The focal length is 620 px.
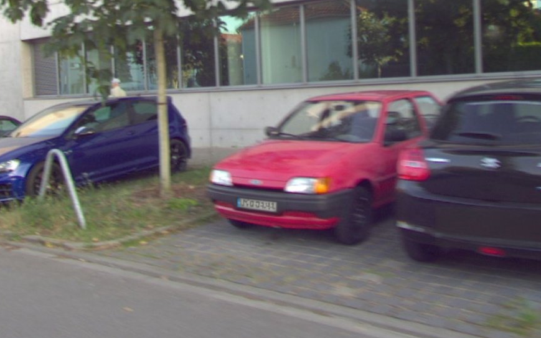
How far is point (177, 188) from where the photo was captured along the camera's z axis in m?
9.15

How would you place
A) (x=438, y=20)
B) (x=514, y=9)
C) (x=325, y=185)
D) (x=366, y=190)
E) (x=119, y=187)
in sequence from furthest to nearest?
(x=514, y=9), (x=438, y=20), (x=119, y=187), (x=366, y=190), (x=325, y=185)

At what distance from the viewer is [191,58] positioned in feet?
73.4

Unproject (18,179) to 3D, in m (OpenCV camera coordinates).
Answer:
(-3.42, 0.14, 8.35)

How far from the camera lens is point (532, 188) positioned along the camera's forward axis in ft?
14.5

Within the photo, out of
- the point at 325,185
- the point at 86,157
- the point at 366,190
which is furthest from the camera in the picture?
the point at 86,157

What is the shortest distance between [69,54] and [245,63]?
121ft

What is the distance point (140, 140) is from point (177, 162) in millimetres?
1045

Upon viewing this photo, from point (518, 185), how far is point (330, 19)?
121ft

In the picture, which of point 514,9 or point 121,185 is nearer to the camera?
point 121,185

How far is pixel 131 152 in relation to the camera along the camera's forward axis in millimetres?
9916

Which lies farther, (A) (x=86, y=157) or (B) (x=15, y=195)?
(A) (x=86, y=157)

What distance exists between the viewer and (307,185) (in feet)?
19.1

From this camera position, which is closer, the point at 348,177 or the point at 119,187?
the point at 348,177

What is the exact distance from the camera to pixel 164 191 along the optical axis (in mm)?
8525

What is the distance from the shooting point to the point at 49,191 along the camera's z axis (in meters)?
8.21

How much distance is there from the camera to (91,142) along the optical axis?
932 cm

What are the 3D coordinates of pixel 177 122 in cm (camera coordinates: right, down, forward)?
(-165, -80, 1091)

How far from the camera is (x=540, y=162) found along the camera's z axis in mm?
4338

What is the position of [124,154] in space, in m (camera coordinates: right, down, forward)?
(-2.33, -0.23, 9.79)

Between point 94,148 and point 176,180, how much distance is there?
1520 mm

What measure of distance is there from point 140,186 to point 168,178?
0.62m

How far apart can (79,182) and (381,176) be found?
4.90 m
